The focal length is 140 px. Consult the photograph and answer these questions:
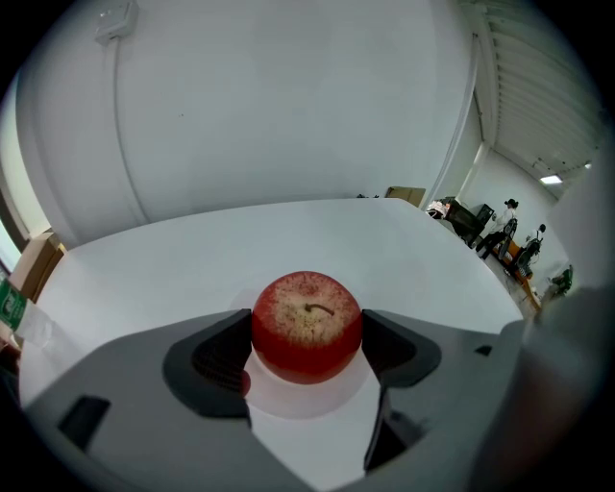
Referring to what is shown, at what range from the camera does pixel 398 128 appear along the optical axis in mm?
476

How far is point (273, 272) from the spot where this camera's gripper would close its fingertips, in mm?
91

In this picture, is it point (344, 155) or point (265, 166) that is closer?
point (265, 166)

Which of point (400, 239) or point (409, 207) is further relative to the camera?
point (409, 207)

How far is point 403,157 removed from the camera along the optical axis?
60.9cm

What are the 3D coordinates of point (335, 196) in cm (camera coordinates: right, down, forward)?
(11.2, -19.7, 56.3)

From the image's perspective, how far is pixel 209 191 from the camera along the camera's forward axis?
1.081 feet

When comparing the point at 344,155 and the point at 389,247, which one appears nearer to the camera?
the point at 389,247

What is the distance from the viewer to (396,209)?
397mm

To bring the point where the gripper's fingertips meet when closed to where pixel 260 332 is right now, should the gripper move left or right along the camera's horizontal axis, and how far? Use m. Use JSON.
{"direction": "left", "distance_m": 0.034}

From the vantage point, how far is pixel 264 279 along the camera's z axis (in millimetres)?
173

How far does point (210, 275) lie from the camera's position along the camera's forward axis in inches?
6.43

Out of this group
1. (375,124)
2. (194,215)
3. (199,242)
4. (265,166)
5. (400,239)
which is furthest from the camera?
(375,124)

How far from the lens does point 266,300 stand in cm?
8.1

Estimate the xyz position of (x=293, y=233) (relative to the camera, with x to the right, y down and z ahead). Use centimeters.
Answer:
(-2.5, -1.9, 24.4)

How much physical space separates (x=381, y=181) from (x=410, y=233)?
0.462 metres

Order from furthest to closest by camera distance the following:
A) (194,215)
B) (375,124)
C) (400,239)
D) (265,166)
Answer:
1. (375,124)
2. (265,166)
3. (400,239)
4. (194,215)

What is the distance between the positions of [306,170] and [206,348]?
481mm

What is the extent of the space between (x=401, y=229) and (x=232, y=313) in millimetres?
366

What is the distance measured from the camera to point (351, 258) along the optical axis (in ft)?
0.726

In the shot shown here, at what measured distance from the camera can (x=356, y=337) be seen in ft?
0.229

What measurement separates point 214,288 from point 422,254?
0.364m

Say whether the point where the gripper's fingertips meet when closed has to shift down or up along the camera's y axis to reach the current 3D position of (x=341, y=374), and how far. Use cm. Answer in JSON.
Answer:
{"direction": "down", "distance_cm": 6.9}

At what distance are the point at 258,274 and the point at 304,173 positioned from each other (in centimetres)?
37.7

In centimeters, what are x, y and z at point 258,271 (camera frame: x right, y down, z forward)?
(-6.4, 3.4, 18.0)

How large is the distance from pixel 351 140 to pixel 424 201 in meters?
1.097

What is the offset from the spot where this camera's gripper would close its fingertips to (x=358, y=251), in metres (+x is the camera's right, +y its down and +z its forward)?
(0.077, -0.043, 0.125)
